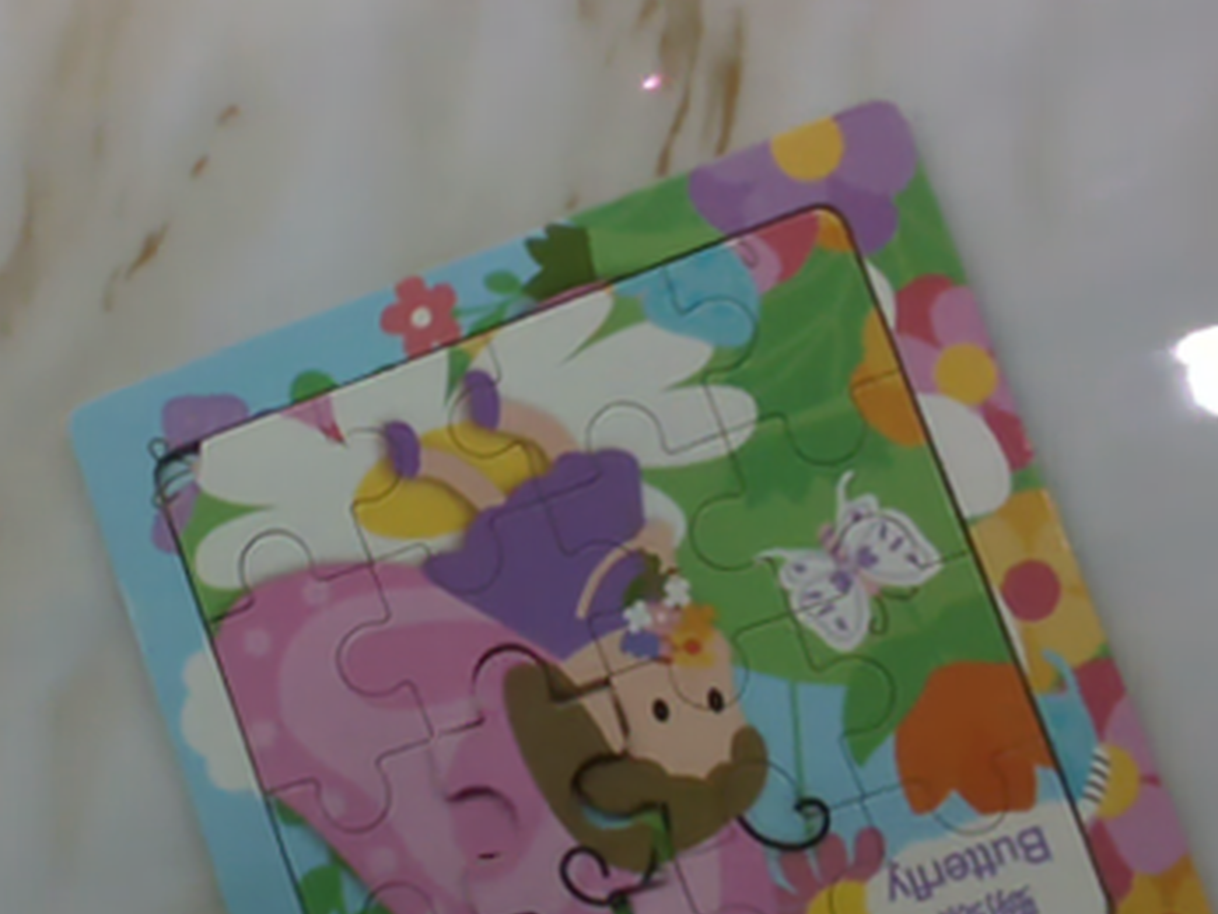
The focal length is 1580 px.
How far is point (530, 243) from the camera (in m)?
0.26
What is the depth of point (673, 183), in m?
0.26
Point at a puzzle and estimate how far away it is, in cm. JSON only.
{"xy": [610, 600], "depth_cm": 25.8}
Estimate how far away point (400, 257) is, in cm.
27.1
